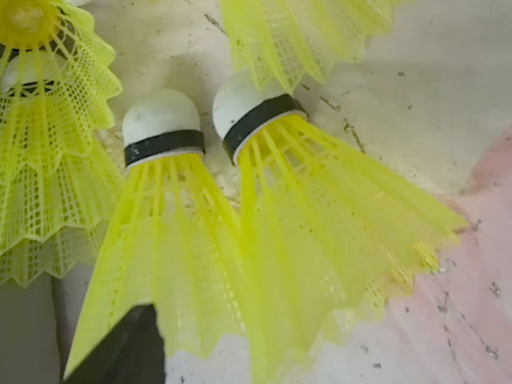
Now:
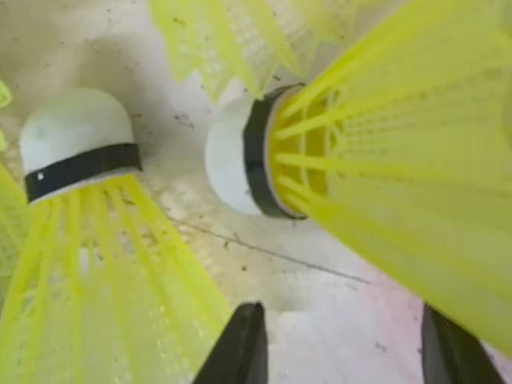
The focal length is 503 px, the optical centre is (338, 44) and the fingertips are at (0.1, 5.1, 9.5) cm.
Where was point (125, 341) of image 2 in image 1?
[188, 263]
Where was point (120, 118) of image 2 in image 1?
[192, 112]
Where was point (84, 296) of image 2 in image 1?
[161, 232]
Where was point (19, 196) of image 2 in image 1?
[119, 162]
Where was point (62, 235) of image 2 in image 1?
[148, 190]
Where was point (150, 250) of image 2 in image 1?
[207, 207]
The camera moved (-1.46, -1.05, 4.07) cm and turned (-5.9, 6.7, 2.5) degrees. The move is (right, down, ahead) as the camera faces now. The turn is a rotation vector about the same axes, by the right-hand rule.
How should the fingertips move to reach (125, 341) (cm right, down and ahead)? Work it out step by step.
Match in image 1: (188, 263)
Lens distortion: small
Corrected for the turn = (188, 263) rotated by (5.9, -6.7, -2.5) degrees = (138, 219)
Shift in y = 219 - 341 = -122 px
Pixels from centre = 219 - 44 = 175 px
Depth = (focal length * move down - pixels from centre * move ahead) / shift = (503 * (-1.05) - 175 * 4.07) / (-122) = (-528.15 - 712.25) / (-122) = -1240.4 / (-122) = 10.2 cm
Right of the camera ~ -4.3 cm
Down from the camera ~ 5.6 cm
Offset = (right, down, depth) - fingertips = (-4.3, 5.6, 10.2) - (0.1, 5.1, 9.5) = (-4.4, 0.5, 0.7) cm
Between the fingers? maybe
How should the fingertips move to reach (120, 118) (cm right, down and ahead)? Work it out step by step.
Match in image 1: (192, 112)
Lens distortion: small
Corrected for the turn = (192, 112) rotated by (5.9, -6.7, -2.5) degrees = (130, 69)
Shift in y = 69 - 118 = -49 px
Pixels from centre = 69 - 44 = 25 px
Depth = (focal length * move down - pixels from centre * move ahead) / shift = (503 * (-1.05) - 25 * 4.07) / (-49) = (-528.15 - 101.75) / (-49) = -629.9 / (-49) = 12.9 cm
Right of the camera = (x - centre x) * depth / focal length = (120 - 338) * 12.9 / 503 = -5.6 cm
Down from the camera = (y - centre y) * depth / focal length = (118 - 44) * 12.9 / 503 = 1.9 cm
Offset = (right, down, depth) - fingertips = (-5.6, 1.9, 12.9) - (0.1, 5.1, 9.5) = (-5.7, -3.2, 3.4) cm
Between the fingers? no
